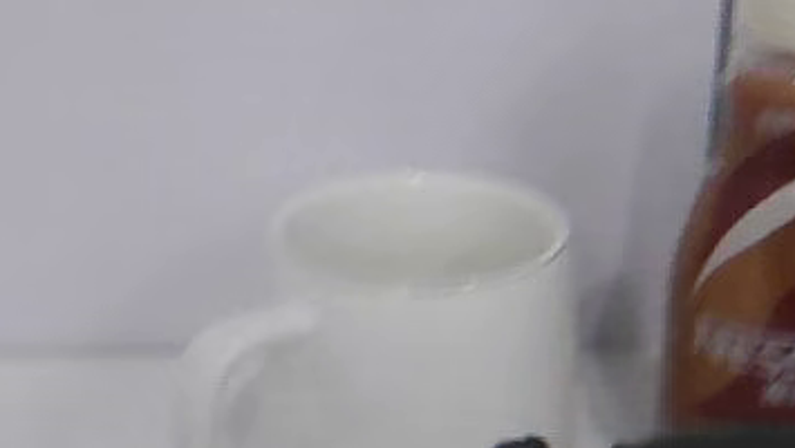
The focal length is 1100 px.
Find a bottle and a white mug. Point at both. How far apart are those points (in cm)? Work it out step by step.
Bottle: pixel (767, 281), depth ≈ 30.0 cm
White mug: pixel (419, 341), depth ≈ 27.1 cm
Gap in the image plane ≈ 9.2 cm
Depth gap = 30.0 − 27.1 = 2.9 cm
Straight-line distance = √(gap in the image plane² + depth gap²) = √(9.2² + 2.9²) = 9.6 cm
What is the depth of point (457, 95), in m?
0.379
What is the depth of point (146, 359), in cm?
39.1
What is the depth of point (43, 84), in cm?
35.9
